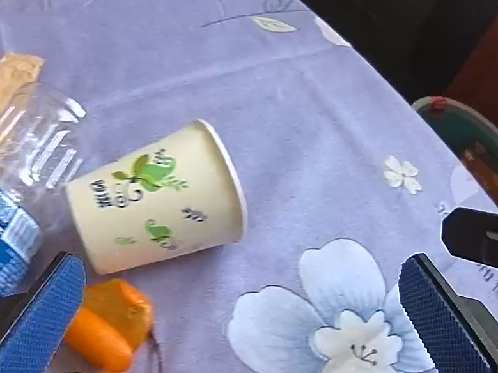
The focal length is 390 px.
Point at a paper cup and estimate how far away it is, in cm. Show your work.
Location: (154, 194)
Edges: (79, 234), (236, 172)
Span in the image = √((236 − 79)² + (234 − 172)²) = 169 px
Actual span ≈ 8.2 cm
Depth = focal length × actual span ÷ span in the image = 390 × 8.2 ÷ 169 = 18.9 cm
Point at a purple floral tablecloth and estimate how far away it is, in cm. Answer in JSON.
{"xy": [186, 41], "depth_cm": 35.3}
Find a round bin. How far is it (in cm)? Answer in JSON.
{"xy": [475, 131], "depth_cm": 49.9}
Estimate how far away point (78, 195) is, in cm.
17.8
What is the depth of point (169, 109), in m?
0.296
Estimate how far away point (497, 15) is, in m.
0.563
